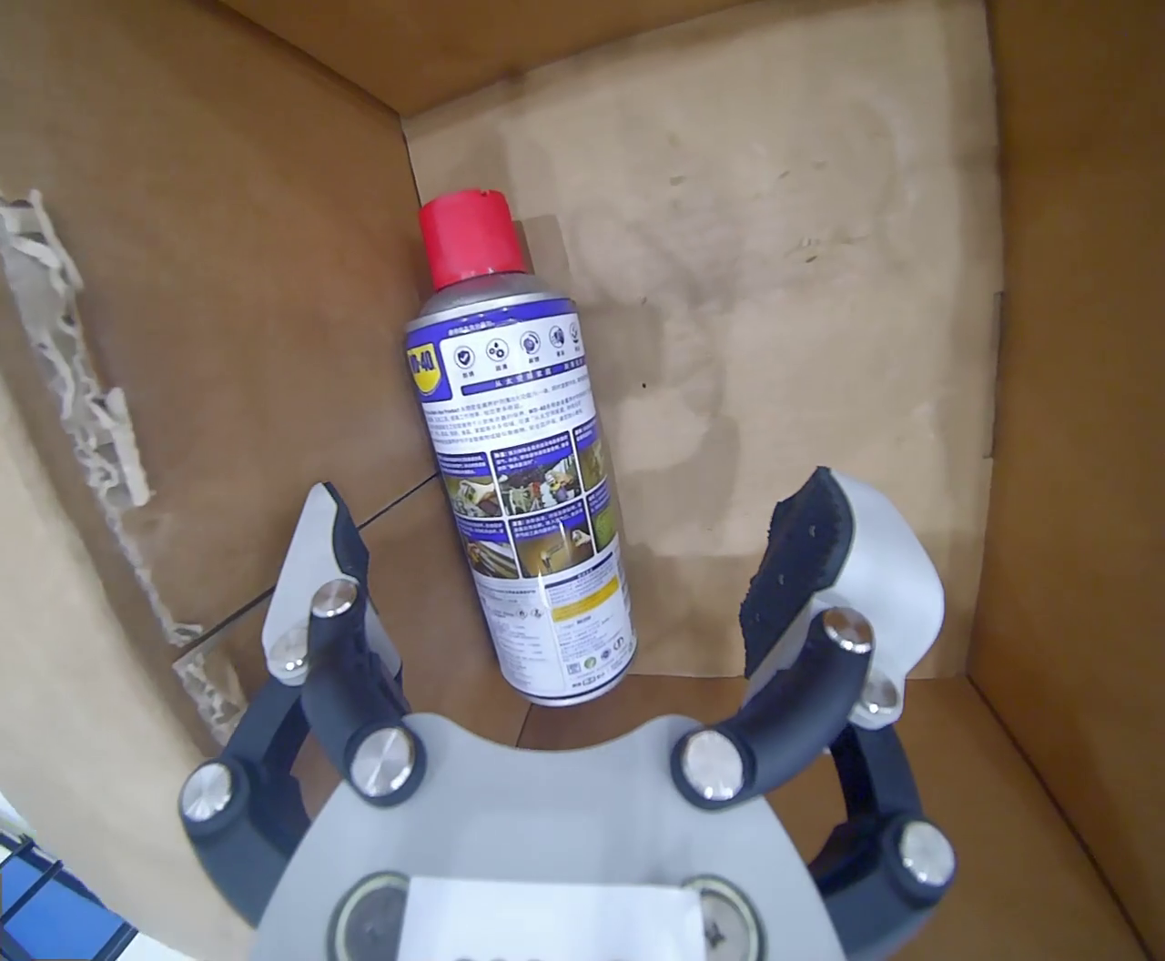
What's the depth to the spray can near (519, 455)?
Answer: Approximately 144 millimetres.
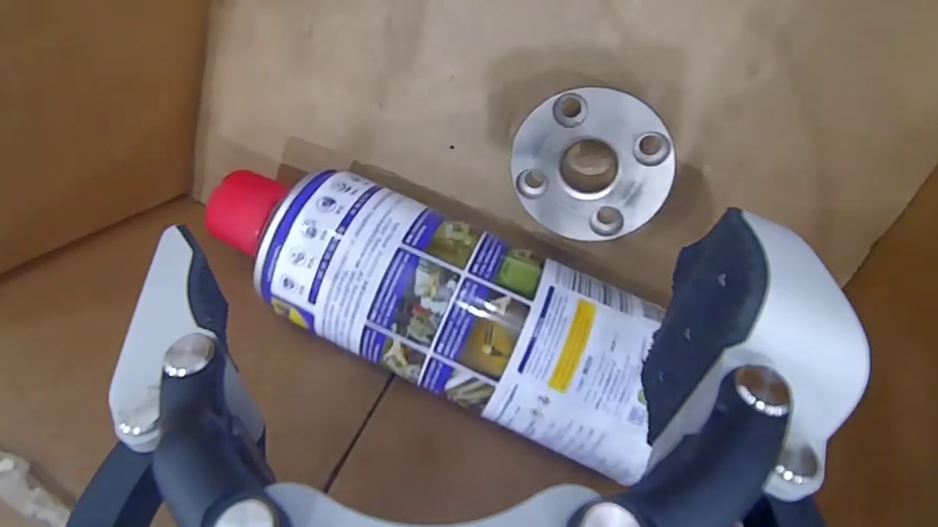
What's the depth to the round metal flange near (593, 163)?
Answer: Approximately 171 millimetres.
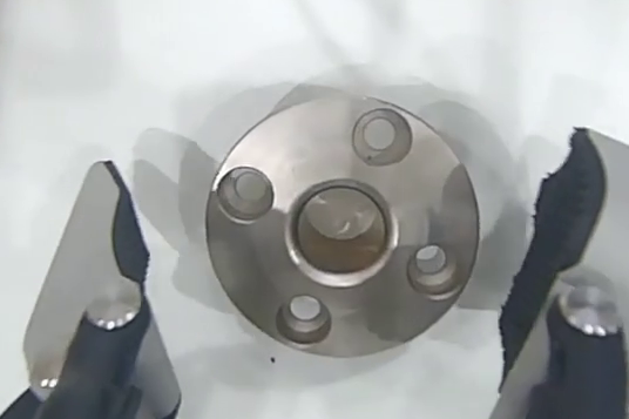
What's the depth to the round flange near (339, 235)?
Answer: Approximately 113 millimetres.
